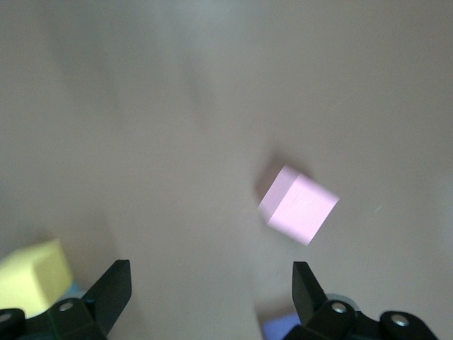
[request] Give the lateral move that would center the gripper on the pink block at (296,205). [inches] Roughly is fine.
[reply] For the pink block at (296,205): 3 in right.
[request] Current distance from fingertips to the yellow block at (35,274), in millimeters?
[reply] That's about 270 mm.
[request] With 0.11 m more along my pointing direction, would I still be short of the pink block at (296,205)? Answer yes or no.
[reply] Yes
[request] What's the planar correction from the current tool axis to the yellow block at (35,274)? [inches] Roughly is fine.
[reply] It's 8 in left and 3 in down in the gripper's frame.
